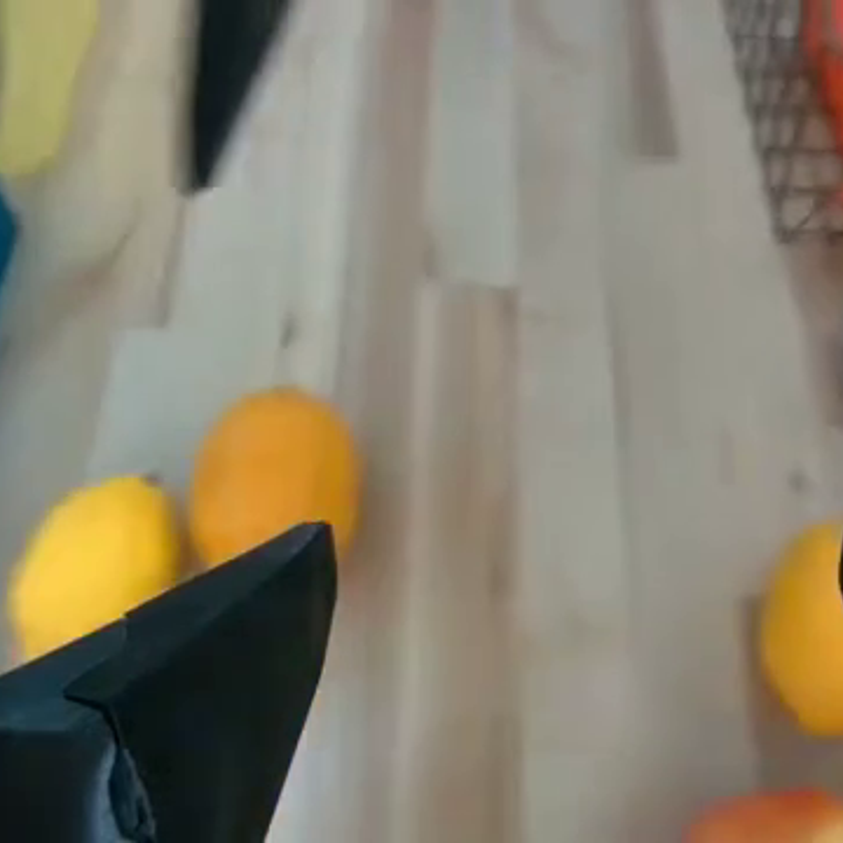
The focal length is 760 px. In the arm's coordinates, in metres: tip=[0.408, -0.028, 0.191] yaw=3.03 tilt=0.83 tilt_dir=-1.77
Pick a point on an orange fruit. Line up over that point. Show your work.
Orange fruit: pixel (275, 478)
Spot straight below the gripper: (502, 717)
Error right in the picture ≈ -0.082 m
Error up in the picture ≈ 0.069 m
Picture right, in the arm's axes = (cos(yaw), sin(yaw)) = (cos(3.03), sin(3.03)) = (-0.994, 0.111)
Picture up, in the arm's axes = (-sin(yaw), cos(yaw)) = (-0.111, -0.994)
Move = error right · picture right + error up · picture up = -0.082 · (-0.994, 0.111) + 0.069 · (-0.111, -0.994) = (0.074, -0.078) m
New position = tip + move = (0.408, -0.028) + (0.074, -0.078) = (0.482, -0.106) m
Distance to move = √(0.074² + (-0.078)²) = 0.108 m
Already lined up (within 0.02 m)? 0.108 ≥ 0.02, so no
